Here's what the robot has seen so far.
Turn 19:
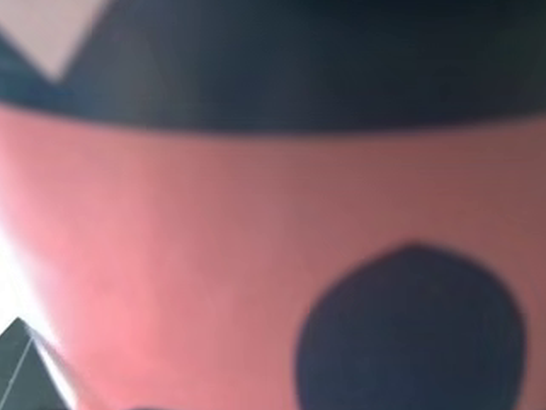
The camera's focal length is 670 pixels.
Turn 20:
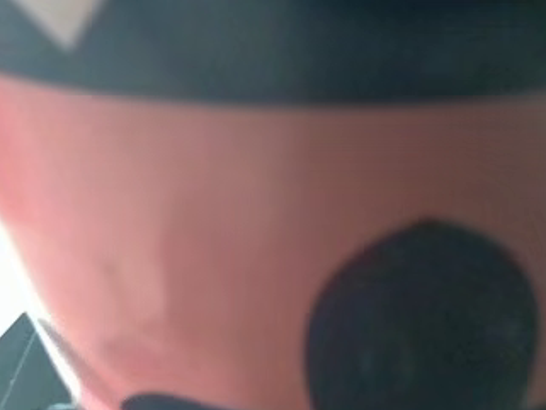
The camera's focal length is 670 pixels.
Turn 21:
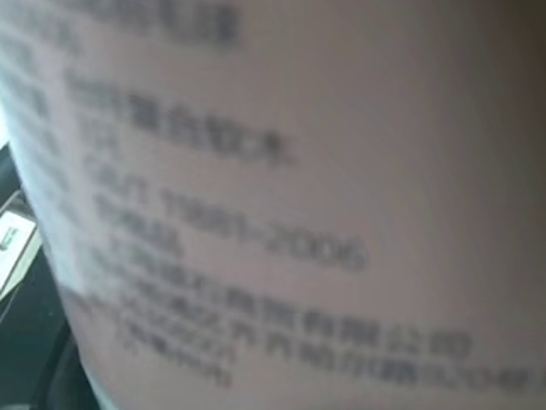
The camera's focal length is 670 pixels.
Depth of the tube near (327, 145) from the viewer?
roughly 41 mm
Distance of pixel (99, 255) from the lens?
roughly 54 mm
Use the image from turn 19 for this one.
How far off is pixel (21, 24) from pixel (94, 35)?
roughly 5 mm
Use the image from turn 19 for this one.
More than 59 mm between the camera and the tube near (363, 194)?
no
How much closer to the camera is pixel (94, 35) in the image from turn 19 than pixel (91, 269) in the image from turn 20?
20 mm
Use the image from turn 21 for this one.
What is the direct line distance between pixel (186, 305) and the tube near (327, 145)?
roughly 19 mm
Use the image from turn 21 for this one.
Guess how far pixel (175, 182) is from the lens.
roughly 46 mm
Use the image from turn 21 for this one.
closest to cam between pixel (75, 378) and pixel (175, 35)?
pixel (175, 35)
